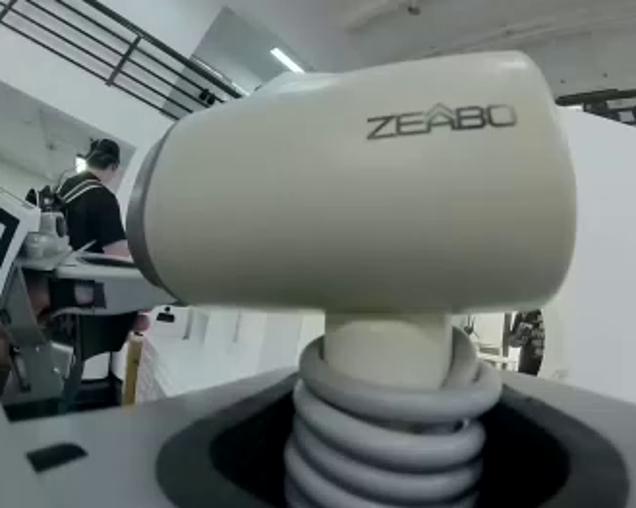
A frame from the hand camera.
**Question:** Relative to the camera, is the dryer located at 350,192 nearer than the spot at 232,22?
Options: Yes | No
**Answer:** Yes

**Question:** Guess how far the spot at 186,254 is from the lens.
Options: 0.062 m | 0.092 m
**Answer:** 0.092 m

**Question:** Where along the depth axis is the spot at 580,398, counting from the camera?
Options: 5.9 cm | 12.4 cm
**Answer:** 5.9 cm

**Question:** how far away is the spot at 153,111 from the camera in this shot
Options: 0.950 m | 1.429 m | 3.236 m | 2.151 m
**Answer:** 3.236 m

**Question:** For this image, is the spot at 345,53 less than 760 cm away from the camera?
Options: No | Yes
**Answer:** Yes

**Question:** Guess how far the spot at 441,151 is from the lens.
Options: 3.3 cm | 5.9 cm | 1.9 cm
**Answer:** 5.9 cm

